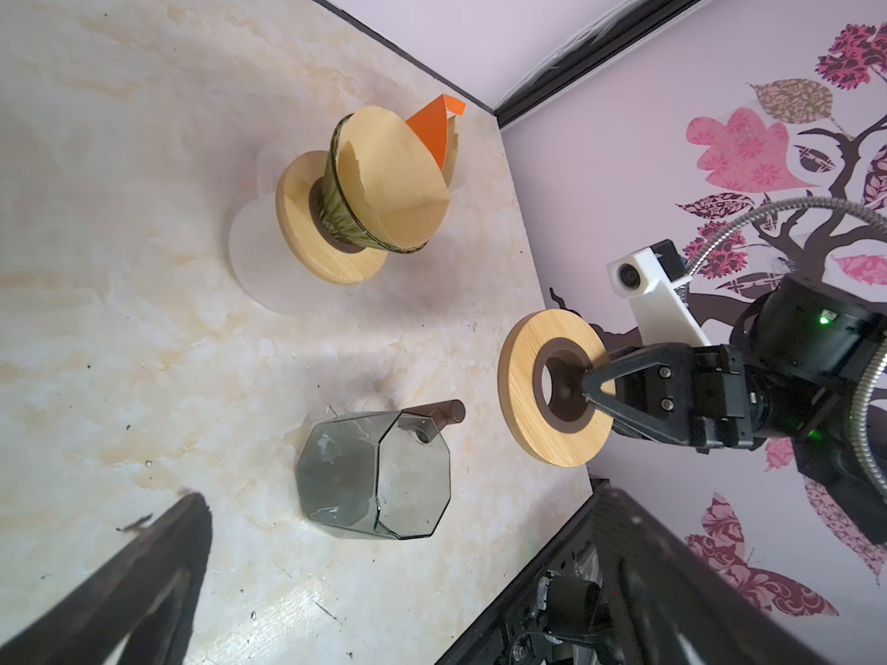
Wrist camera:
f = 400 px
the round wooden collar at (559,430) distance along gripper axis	5 inches.
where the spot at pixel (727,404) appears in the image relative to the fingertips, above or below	Above.
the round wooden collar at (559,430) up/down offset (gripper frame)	Down 4 inches.
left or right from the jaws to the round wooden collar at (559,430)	Right.
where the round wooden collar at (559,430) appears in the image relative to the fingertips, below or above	Above.
